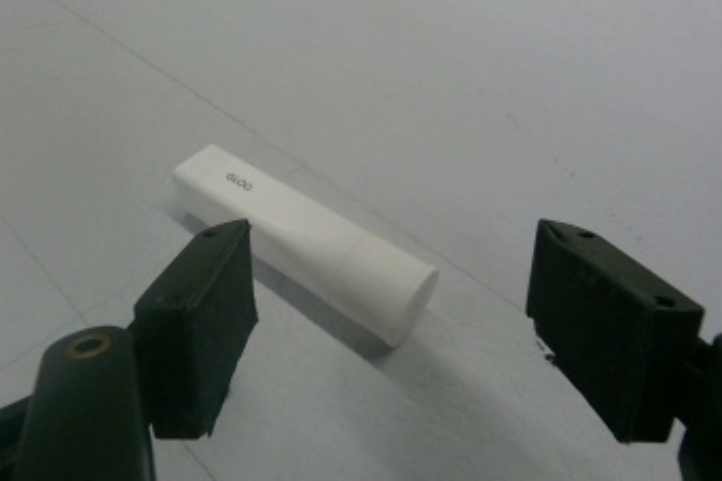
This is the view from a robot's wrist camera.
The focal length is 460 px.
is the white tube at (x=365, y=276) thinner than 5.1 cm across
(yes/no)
Yes
